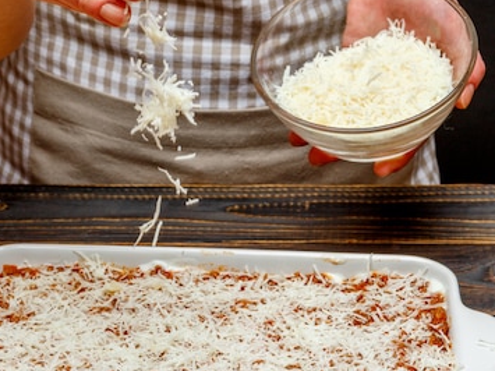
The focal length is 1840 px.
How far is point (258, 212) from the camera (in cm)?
129.8
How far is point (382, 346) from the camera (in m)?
1.09
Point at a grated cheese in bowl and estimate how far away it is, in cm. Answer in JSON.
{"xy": [366, 71], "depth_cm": 120.3}
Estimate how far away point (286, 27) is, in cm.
126.2
